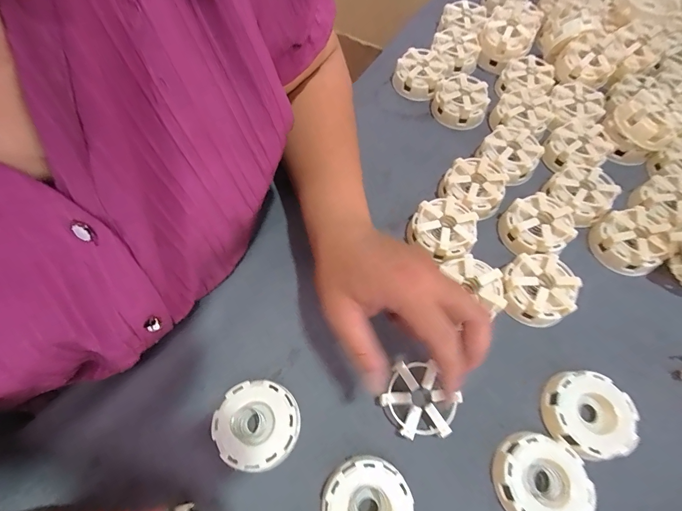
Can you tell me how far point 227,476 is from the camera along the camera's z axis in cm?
26.6

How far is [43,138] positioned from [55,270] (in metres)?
0.074

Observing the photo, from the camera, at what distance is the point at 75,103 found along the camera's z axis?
0.579 feet

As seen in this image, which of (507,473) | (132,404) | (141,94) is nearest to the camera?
(141,94)

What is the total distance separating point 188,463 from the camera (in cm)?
26.7

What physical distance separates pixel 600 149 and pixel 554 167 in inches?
1.98

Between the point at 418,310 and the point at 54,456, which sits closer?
the point at 418,310

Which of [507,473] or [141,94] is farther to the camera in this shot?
[507,473]

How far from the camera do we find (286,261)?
1.165 feet

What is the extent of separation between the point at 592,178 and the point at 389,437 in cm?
35.0

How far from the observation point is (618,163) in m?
0.433

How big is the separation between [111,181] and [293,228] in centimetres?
19.4

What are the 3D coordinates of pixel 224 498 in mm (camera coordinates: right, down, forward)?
(-87, 183, 259)

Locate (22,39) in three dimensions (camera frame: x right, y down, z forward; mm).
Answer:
(-143, -97, 163)

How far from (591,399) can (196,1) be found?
1.300 ft

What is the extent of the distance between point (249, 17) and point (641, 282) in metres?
0.422

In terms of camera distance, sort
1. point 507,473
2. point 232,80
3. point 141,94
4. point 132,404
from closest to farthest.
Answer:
1. point 141,94
2. point 232,80
3. point 507,473
4. point 132,404

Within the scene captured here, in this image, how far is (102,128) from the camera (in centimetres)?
18.3

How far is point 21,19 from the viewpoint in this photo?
0.514ft

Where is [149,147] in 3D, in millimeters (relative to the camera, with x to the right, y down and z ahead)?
(-119, -67, 223)

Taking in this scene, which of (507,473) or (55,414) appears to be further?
(55,414)

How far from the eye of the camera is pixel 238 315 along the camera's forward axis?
329mm

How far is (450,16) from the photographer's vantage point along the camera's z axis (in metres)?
0.515
